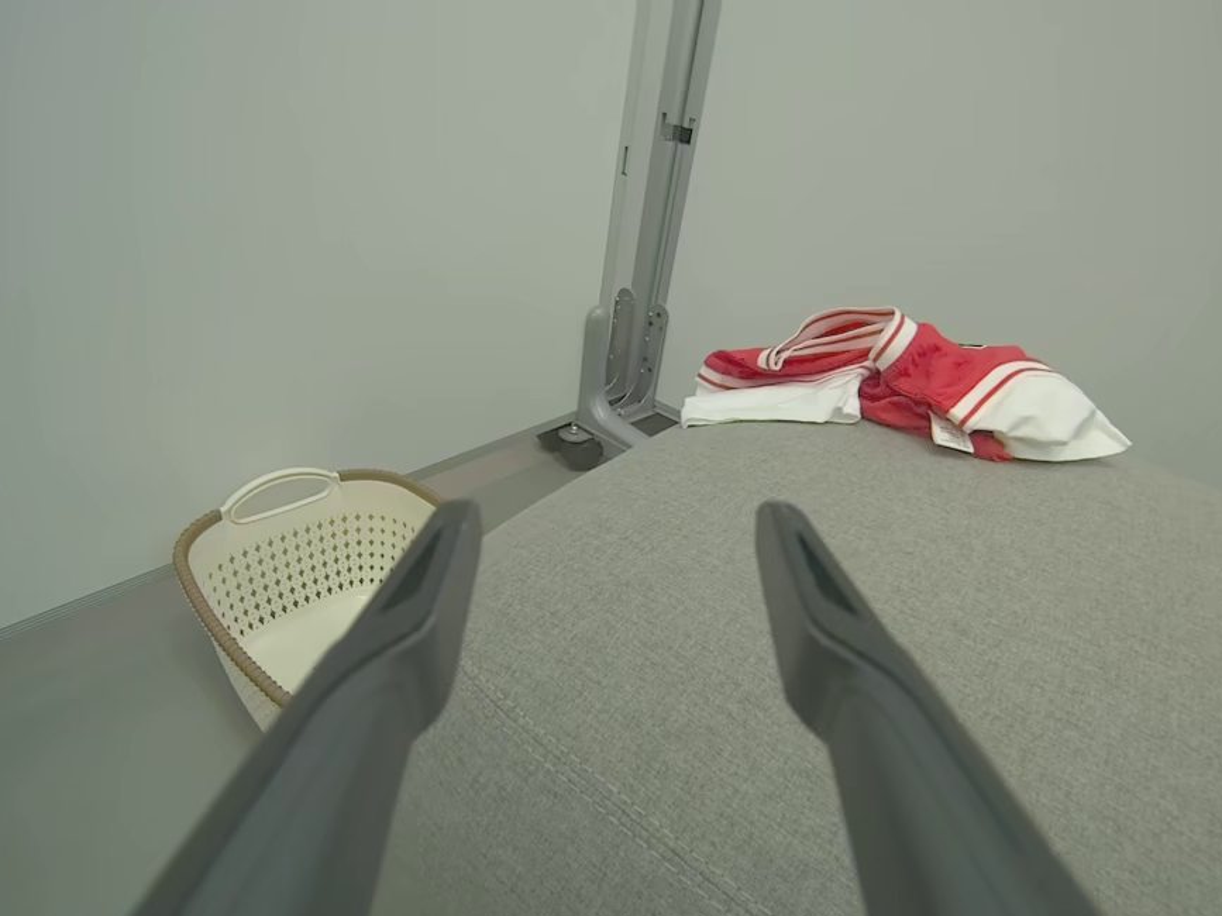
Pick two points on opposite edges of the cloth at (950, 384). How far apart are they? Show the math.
Physical size: about 24.9 cm
Opposite edges: (707, 357), (1090, 400)
Size in pixels = sqrt((1090 - 707)^2 + (400 - 357)^2) = 385 px
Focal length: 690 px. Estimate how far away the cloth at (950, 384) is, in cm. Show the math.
Distance from the camera = focal length * physical size / size in pixels = 690 * 24.9 / 385 = 44.6 cm
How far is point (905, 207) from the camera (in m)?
0.73
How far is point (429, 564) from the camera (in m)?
0.10
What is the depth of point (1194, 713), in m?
0.26
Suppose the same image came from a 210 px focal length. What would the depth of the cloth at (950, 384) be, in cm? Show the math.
Distance from the camera = focal length * physical size / size in pixels = 210 * 24.9 / 385 = 13.6 cm
